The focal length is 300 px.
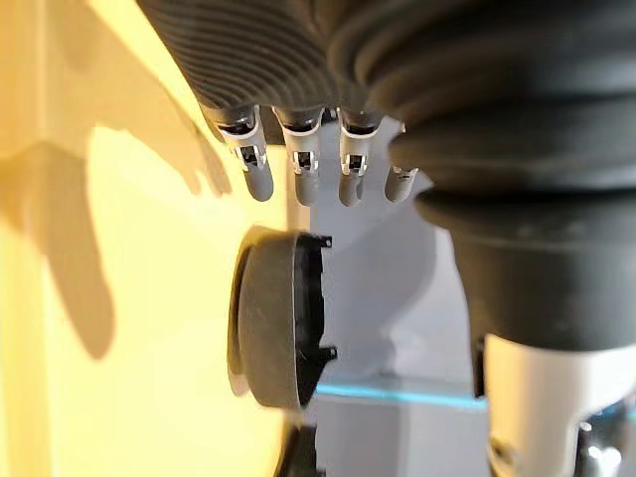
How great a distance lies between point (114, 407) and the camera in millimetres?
120

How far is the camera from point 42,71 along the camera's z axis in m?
0.084

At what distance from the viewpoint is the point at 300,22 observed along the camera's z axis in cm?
5.9

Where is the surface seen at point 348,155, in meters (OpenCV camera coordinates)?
(0.012, -0.049, 0.158)

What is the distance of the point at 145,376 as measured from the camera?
14.1 cm

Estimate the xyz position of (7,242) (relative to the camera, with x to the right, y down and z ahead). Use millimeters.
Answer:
(-87, -1, 80)

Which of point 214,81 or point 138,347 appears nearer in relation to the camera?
point 214,81

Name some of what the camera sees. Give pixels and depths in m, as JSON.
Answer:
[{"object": "housing", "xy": [279, 320], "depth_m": 0.206}]

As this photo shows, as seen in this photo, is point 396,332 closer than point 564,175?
No

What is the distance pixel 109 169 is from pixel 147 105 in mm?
36

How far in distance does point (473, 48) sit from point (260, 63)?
51 millimetres

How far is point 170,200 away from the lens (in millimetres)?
153

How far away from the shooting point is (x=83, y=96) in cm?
9.3

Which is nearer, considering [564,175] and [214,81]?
[564,175]

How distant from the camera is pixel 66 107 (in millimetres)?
88

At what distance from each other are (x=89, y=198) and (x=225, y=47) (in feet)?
0.233

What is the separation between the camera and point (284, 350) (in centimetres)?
20.4

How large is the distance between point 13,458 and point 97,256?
61 millimetres
